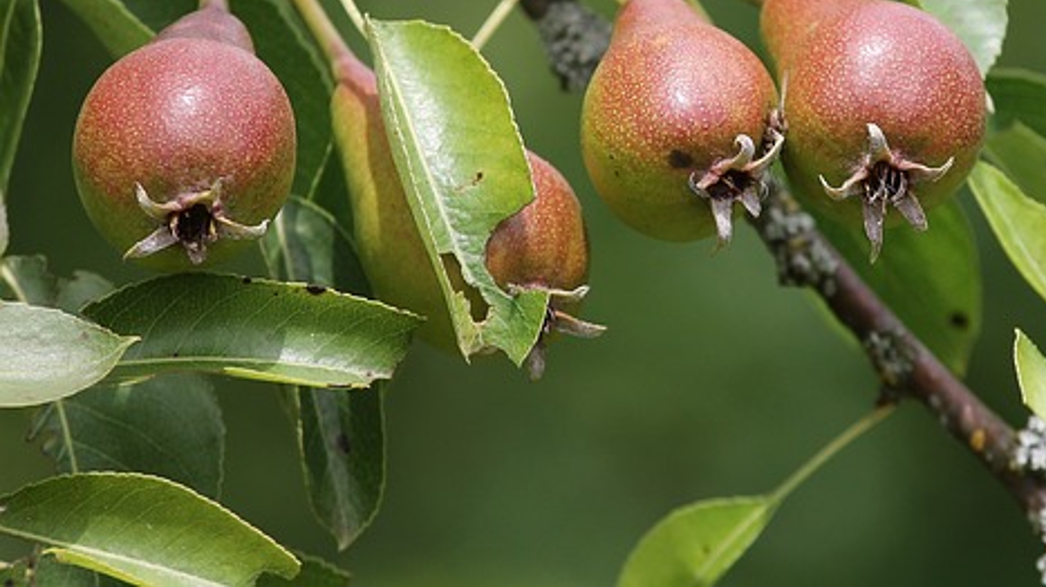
> Where along the depth axis is the fruit cluster at (820, 122), counting from the camera?
16.4 inches
> Where along the depth axis is the red-blushed pear at (870, 101), counting from the camera?
16.2 inches
> Where along the depth axis is point (549, 1), counting from the camera?
21.2 inches
> Where along the depth axis is point (449, 187), counting from the camera?
16.1 inches
> Where along the depth axis is point (240, 124), counting from the camera?
15.9 inches
